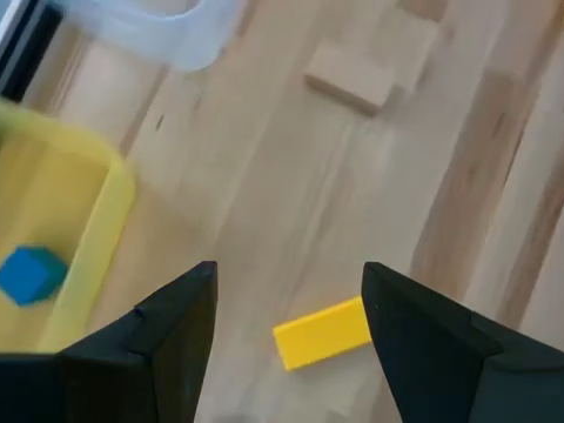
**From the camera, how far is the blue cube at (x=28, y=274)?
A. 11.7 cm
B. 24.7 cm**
B. 24.7 cm

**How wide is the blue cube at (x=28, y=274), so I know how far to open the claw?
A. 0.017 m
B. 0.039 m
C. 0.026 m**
B. 0.039 m

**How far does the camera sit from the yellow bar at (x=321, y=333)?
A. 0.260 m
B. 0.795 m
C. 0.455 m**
A. 0.260 m

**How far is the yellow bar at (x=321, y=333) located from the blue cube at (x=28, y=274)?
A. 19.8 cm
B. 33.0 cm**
A. 19.8 cm

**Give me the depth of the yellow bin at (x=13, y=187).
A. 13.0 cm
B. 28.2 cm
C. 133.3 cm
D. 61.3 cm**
B. 28.2 cm

